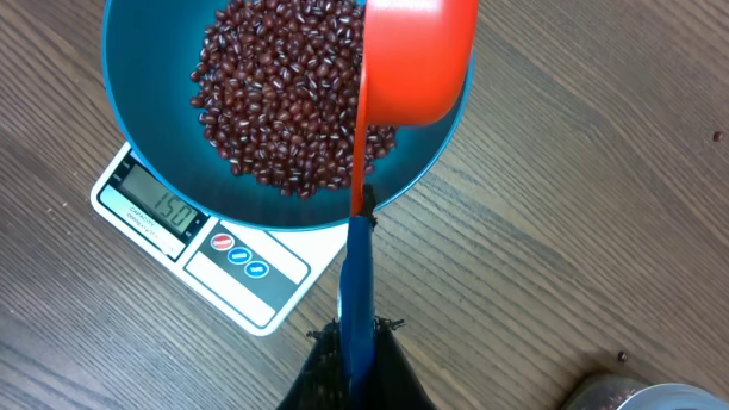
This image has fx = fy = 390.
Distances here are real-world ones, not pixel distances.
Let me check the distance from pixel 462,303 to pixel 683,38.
about 25.8 cm
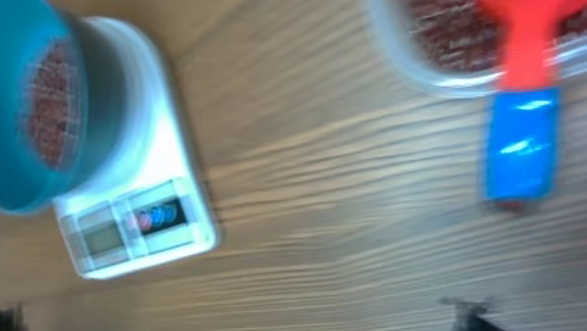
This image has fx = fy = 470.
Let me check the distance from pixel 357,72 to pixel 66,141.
about 23.8 cm
